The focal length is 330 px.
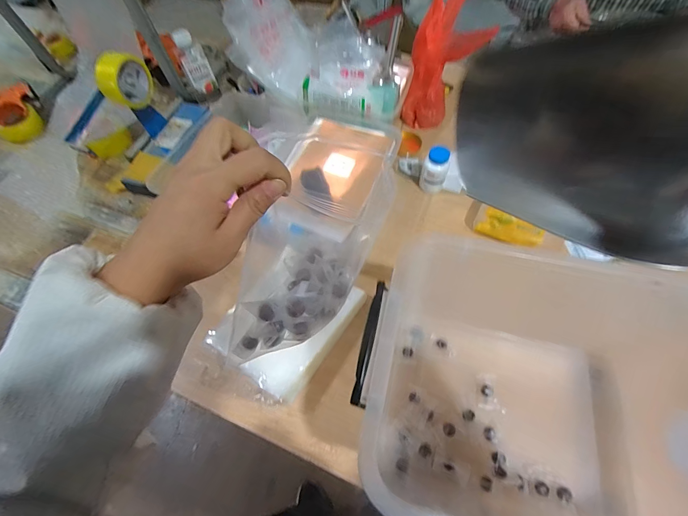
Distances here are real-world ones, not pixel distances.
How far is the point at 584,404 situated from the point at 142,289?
65.1 centimetres

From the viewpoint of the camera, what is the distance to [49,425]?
0.194 meters

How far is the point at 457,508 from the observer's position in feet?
1.560

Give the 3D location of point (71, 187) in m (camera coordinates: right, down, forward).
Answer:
(-0.685, -0.178, 0.831)

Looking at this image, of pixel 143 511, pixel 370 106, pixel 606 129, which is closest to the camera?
pixel 606 129

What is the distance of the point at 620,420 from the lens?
1.715 feet

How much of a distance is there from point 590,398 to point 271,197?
610mm

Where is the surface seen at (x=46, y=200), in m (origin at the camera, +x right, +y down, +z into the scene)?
(-0.724, -0.139, 0.804)

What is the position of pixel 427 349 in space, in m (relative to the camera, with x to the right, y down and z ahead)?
(0.150, 0.163, 0.592)

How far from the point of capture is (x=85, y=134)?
66.5 cm

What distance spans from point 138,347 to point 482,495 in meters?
0.523

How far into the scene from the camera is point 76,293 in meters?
0.181

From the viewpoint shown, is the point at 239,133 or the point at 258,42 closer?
the point at 239,133

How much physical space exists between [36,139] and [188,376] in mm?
848

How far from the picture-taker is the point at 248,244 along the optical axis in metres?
0.619

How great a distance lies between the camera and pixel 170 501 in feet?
3.600

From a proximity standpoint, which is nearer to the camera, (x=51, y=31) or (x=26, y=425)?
(x=26, y=425)

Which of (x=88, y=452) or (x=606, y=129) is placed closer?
(x=606, y=129)

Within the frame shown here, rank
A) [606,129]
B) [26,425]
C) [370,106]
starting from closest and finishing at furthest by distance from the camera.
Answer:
[606,129] → [26,425] → [370,106]

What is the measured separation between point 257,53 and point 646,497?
1110 mm

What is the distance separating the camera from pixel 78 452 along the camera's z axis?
8.12 inches

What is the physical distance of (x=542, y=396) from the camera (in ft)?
1.814

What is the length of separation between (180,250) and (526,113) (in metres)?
0.216
